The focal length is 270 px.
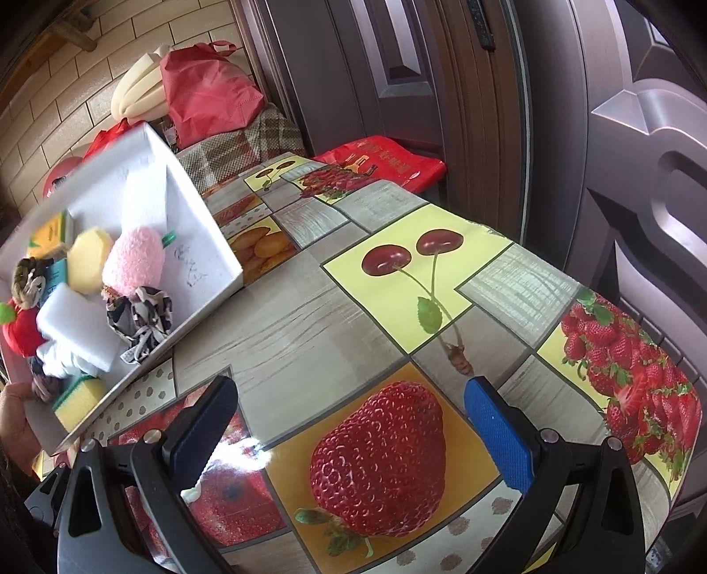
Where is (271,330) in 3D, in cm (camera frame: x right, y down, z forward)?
(-5.8, 2.3, 19.5)

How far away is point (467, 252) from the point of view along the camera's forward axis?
0.192 metres

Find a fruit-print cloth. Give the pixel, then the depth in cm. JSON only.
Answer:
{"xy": [309, 318], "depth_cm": 19.4}

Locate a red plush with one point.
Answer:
[19,329]

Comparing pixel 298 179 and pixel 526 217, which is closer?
pixel 526 217

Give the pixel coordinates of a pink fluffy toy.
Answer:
(134,261)

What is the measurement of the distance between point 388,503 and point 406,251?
178 mm

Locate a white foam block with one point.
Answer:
(77, 324)

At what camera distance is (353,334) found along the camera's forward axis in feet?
0.567

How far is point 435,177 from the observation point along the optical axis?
20.86 inches

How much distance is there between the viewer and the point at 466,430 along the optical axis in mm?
113

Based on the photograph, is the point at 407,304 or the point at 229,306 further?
the point at 229,306

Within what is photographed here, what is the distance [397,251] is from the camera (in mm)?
217

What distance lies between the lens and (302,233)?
0.909 feet

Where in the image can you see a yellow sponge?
(89, 261)

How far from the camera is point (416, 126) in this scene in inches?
20.95

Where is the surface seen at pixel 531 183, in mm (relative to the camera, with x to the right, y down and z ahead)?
(228, -147, 266)

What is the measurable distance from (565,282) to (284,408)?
0.663 ft

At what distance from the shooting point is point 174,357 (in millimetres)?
201

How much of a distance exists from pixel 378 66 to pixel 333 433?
75.1 centimetres

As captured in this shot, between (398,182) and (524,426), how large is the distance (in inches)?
22.36

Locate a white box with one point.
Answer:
[194, 247]
